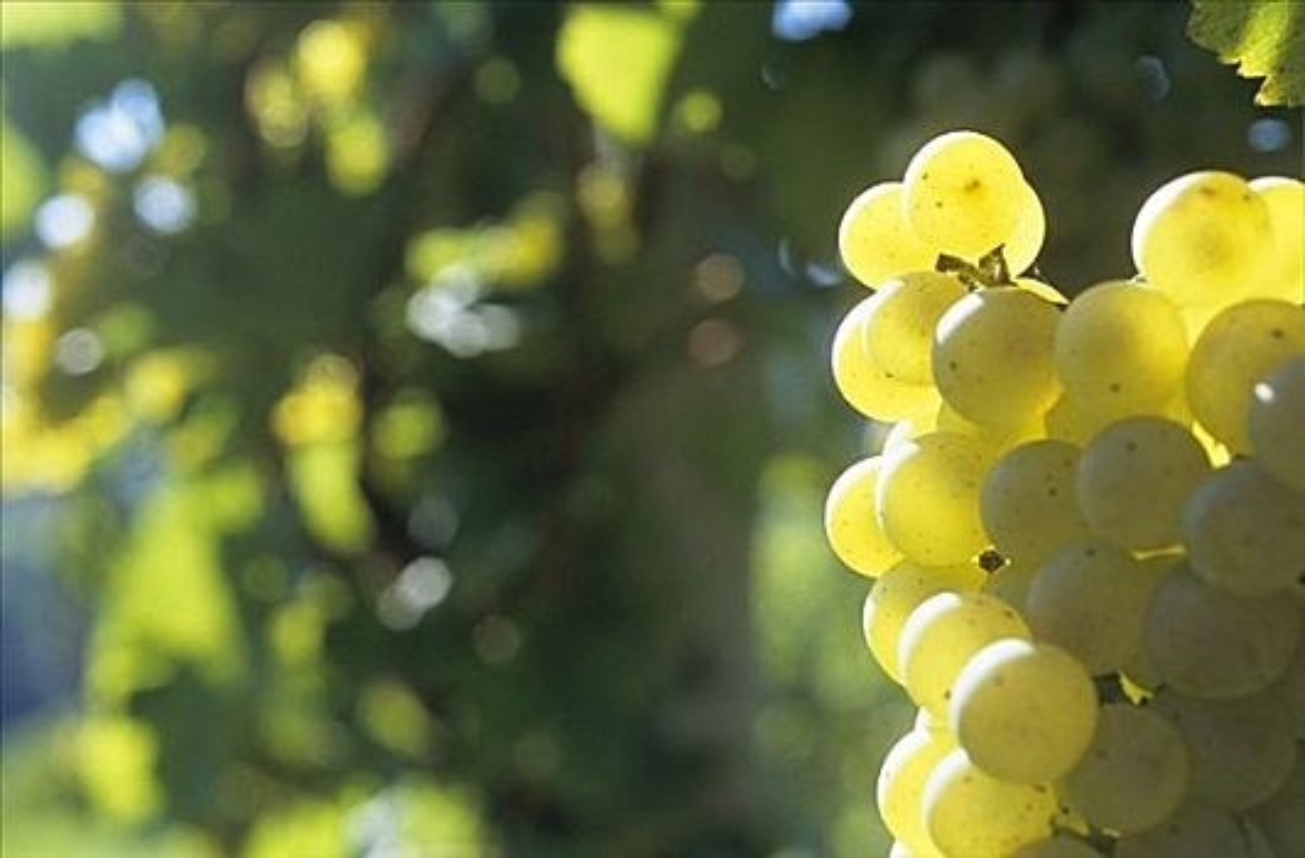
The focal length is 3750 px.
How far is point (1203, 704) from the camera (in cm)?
40.9
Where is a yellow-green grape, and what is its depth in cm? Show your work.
Location: (1239, 364)
Endpoints: (1203, 425), (1276, 302)
Size in the image = sqrt((1276 - 1203)^2 + (425 - 302)^2) = 143 px
Physical size: about 1.5 cm
Distance = focal length * physical size / size in the image = 3750 * 1.5 / 143 = 39.3 cm
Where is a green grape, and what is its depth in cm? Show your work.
Location: (1217, 636)
Endpoints: (1146, 621), (1293, 653)
Size in the image = sqrt((1293 - 1146)^2 + (653 - 621)^2) = 150 px
Physical size: about 1.6 cm
Distance = focal length * physical size / size in the image = 3750 * 1.6 / 150 = 40.0 cm
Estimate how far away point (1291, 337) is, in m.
0.401
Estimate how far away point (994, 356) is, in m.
0.412
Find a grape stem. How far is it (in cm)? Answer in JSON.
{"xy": [977, 273], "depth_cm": 43.7}
